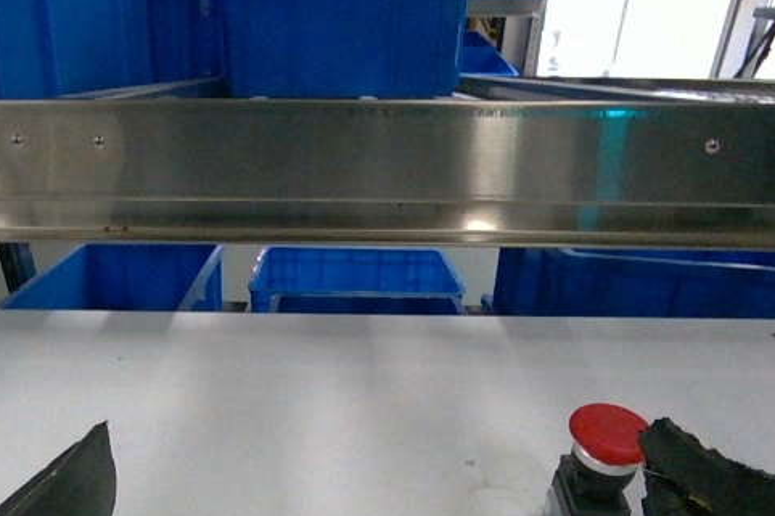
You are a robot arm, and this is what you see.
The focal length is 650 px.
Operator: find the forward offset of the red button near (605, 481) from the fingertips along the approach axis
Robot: 141 mm
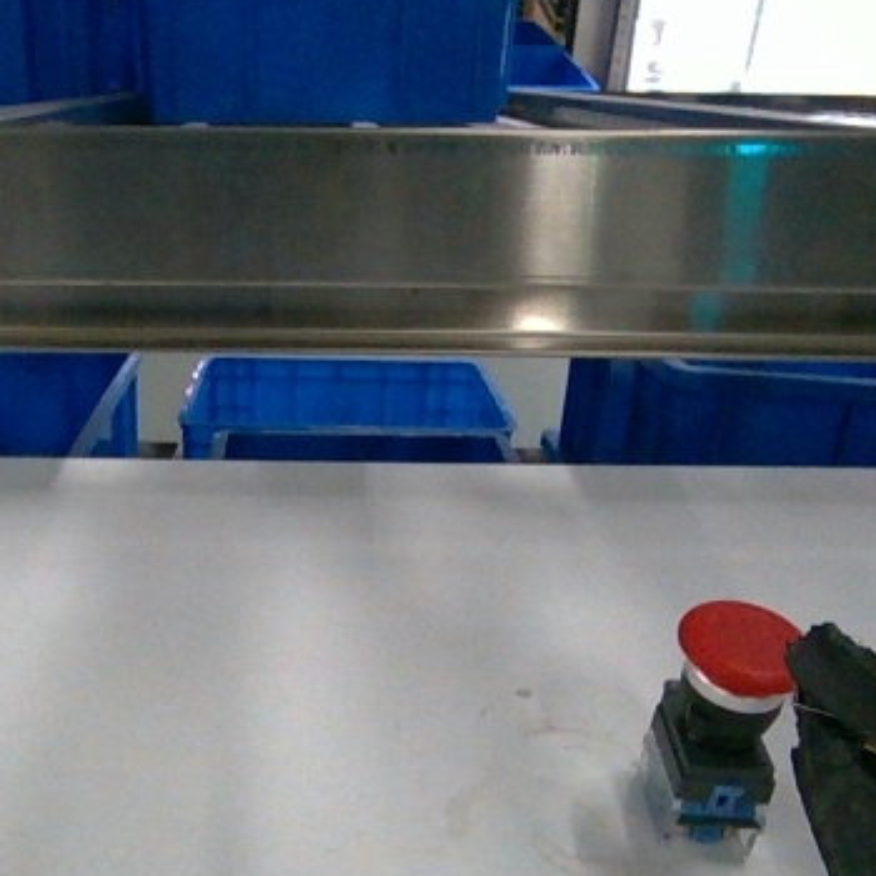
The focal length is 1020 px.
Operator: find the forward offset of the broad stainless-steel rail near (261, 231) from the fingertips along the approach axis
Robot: 353 mm
